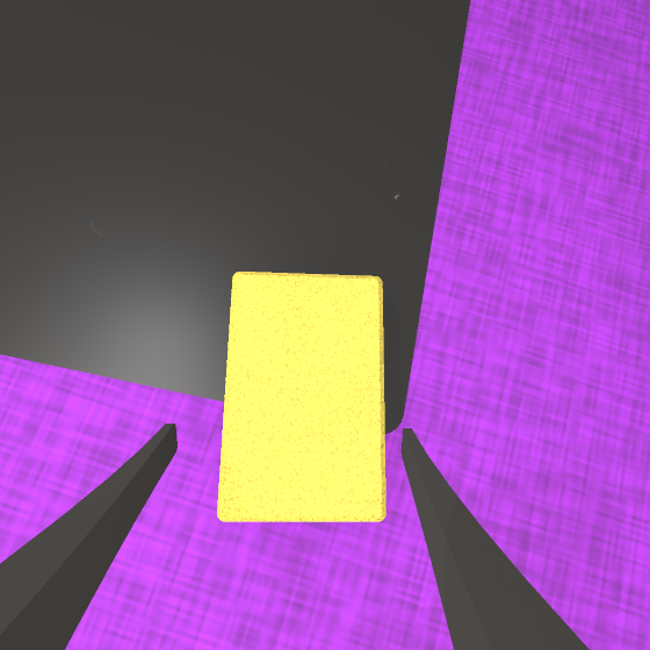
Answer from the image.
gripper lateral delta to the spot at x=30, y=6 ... left 140 mm
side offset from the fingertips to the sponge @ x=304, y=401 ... right 3 mm
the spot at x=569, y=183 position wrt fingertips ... right 134 mm; up 78 mm; forward 111 mm
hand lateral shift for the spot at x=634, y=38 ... right 183 mm
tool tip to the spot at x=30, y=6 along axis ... 135 mm
